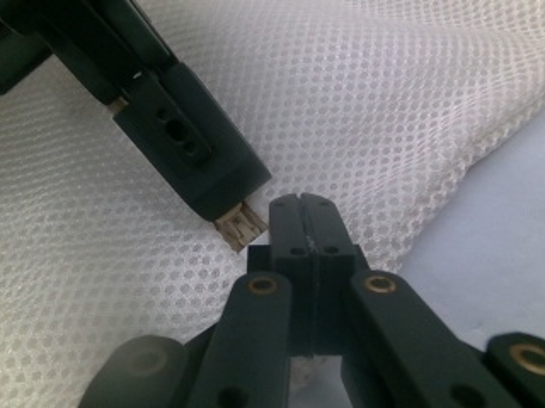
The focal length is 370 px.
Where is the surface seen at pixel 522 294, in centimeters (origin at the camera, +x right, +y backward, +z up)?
(6.9, -10.3, -2.5)

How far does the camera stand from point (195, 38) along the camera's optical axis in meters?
0.149

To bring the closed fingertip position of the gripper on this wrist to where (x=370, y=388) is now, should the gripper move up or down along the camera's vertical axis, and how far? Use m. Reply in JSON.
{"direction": "down", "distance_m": 0.025}

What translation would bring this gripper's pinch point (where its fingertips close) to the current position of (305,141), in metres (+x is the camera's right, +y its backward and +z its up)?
(0.004, -0.015, 0.028)

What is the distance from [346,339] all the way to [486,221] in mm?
69

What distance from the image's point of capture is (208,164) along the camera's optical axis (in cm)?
9.8

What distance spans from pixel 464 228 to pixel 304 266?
69 millimetres

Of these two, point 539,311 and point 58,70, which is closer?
point 539,311

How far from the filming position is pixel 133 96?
8.8cm

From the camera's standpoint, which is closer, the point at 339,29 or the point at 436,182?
the point at 436,182

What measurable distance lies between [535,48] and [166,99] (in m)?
0.140

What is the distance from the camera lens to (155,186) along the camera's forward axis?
0.125 metres

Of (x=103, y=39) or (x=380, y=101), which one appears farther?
(x=380, y=101)

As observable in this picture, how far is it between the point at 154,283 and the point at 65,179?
0.058 meters

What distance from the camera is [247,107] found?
135 millimetres

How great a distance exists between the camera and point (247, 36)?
0.482 feet

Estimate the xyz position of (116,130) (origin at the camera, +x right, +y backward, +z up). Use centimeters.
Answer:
(-5.7, -13.5, 2.7)

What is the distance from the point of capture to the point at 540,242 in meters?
0.110

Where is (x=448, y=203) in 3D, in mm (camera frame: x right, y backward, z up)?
(57, -120, 0)

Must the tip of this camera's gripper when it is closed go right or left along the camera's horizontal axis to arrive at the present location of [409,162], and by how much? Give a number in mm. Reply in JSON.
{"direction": "right", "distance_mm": 33}

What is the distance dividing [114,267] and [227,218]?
3.7 centimetres

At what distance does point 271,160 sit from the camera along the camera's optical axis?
0.127m

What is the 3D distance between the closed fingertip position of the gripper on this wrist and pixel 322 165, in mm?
24

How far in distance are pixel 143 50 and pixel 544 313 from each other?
0.402 feet

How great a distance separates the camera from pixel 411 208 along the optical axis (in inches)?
3.78
